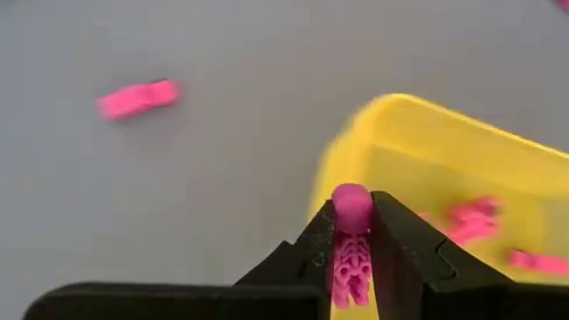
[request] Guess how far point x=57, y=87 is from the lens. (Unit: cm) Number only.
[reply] 19.1
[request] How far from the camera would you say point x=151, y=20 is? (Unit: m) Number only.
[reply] 0.206
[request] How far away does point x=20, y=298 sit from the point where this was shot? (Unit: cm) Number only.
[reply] 17.8
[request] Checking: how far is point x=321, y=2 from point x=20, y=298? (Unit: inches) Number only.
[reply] 8.8
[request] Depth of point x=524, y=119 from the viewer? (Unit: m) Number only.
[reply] 0.262
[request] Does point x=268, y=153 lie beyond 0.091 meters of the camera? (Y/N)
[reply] Y.
